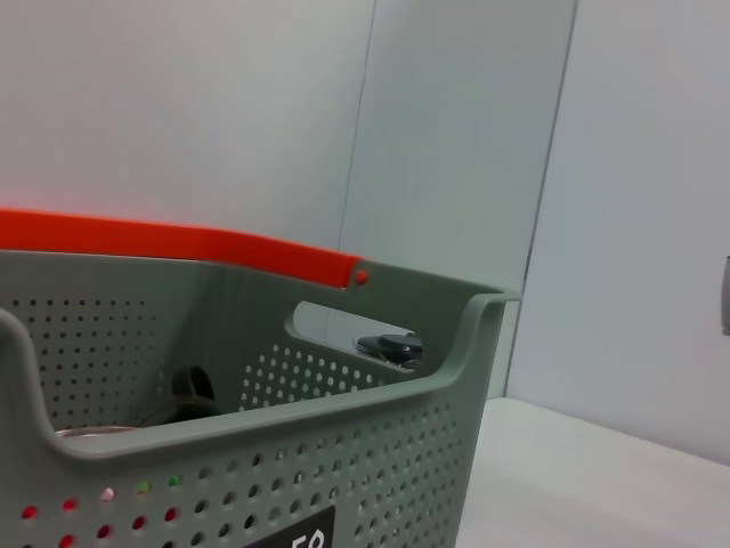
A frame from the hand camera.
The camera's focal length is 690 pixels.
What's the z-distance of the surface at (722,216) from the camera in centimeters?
81.0 cm, roughly.
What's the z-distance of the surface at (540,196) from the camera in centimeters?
92.6 cm, roughly.
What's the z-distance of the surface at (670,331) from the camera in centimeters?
84.4 cm, roughly.
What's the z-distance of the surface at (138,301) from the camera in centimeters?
46.6 cm, roughly.
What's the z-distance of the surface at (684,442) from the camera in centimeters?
83.7 cm, roughly.
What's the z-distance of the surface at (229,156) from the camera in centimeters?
51.8 cm, roughly.
